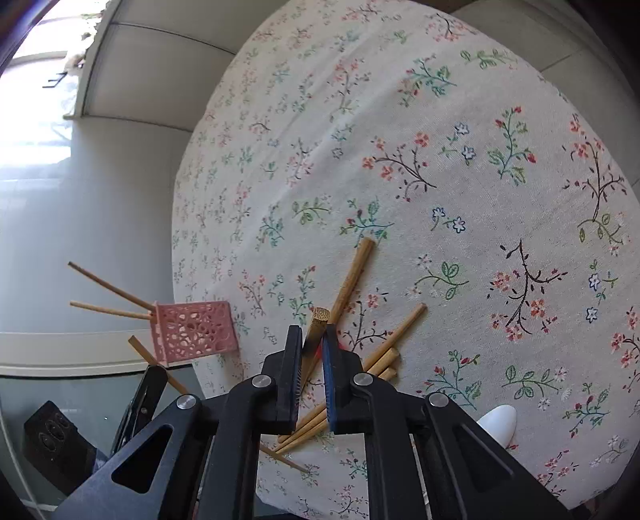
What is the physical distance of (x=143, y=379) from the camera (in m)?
0.145

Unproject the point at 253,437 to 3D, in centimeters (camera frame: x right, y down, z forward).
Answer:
(-1.7, 4.8, 5.7)

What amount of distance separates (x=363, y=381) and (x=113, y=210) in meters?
0.778

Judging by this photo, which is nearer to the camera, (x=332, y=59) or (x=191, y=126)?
(x=332, y=59)

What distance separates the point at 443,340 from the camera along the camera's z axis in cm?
13.4

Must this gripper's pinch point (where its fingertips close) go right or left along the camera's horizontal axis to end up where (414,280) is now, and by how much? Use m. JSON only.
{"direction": "right", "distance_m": 0.064}

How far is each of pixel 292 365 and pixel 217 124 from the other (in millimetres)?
446

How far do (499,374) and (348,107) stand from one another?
9.18 inches

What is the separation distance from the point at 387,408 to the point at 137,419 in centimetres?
17.2

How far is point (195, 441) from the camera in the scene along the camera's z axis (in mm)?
53

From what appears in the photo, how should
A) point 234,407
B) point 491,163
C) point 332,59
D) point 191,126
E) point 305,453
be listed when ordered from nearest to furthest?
point 234,407 < point 491,163 < point 332,59 < point 305,453 < point 191,126

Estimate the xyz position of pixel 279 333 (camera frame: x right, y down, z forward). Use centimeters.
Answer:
(-3.3, 6.4, 24.2)

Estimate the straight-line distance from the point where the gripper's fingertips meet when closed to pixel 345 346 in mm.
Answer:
67

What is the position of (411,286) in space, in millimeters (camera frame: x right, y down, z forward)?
(64, 10, 151)

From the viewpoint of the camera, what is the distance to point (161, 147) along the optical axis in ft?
2.376

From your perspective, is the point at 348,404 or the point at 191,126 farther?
the point at 191,126

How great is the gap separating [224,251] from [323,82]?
0.830 ft

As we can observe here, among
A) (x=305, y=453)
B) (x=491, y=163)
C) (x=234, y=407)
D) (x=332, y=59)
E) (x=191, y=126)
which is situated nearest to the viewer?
(x=234, y=407)

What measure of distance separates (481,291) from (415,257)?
0.158ft

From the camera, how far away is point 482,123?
4.18 inches

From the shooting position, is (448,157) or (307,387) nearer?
(448,157)

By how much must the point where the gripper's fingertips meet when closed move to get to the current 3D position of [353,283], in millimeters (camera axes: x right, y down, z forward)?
(29, -27, 49)

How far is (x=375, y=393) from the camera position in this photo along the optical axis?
0.234 ft

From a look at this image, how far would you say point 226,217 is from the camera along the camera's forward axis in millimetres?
330

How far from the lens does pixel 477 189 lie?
117 mm

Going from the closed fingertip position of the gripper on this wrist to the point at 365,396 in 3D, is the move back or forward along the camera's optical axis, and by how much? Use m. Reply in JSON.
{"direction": "back", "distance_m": 0.057}

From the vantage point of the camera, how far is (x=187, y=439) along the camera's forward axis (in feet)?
0.160
